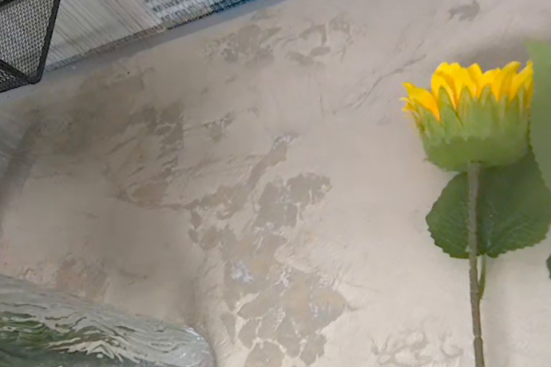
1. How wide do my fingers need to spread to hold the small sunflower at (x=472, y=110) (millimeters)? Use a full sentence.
For the small sunflower at (x=472, y=110), the width is 61 mm.
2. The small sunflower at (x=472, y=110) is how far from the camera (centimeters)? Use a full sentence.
The depth of the small sunflower at (x=472, y=110) is 28.6 cm.
